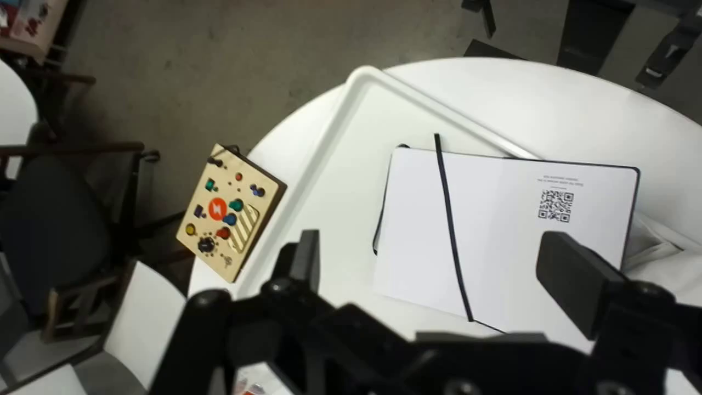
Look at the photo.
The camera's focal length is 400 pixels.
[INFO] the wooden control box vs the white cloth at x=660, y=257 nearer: white cloth
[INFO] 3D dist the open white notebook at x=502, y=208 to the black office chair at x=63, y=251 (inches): 57.0
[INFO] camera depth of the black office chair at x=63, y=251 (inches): 53.4
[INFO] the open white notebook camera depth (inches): 20.2
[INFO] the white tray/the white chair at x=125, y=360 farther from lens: white chair
